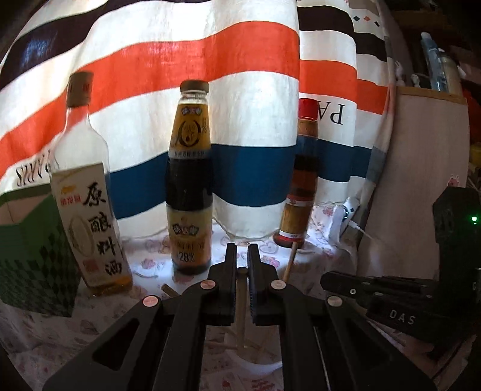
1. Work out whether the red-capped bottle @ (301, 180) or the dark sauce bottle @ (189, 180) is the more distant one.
red-capped bottle
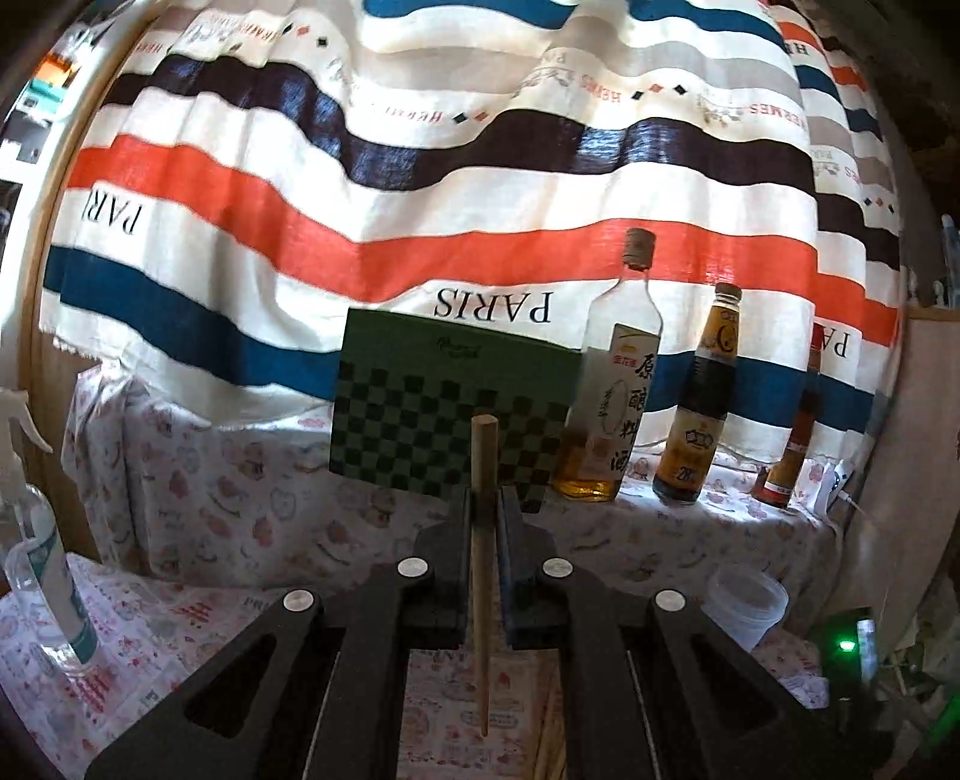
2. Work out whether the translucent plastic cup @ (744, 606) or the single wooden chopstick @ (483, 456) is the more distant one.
translucent plastic cup
